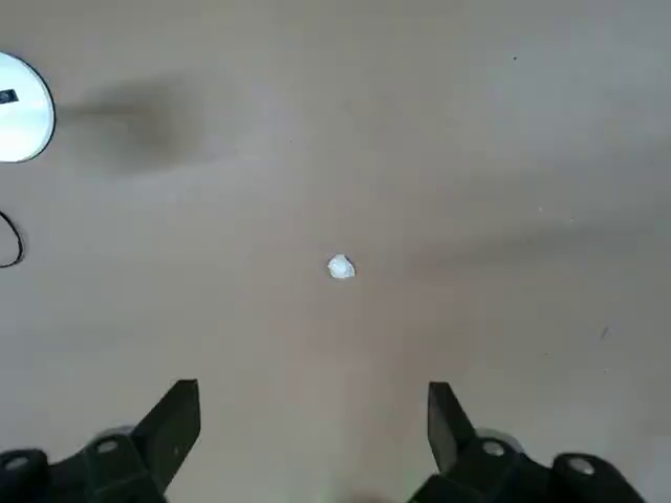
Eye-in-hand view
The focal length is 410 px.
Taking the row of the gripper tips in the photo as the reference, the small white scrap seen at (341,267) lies above it.
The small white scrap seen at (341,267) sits 0.41 metres from the gripper's fingertips.
